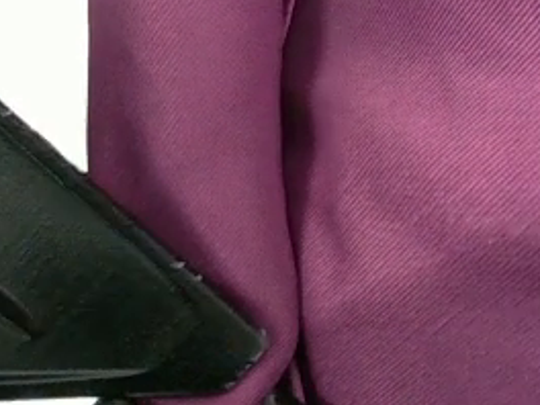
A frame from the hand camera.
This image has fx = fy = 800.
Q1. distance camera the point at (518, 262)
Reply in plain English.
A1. Looks like 0.105 metres.

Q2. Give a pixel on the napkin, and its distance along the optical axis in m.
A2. (538, 164), 0.101 metres

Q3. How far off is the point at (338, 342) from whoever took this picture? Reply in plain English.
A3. It's roughly 0.129 metres from the lens.

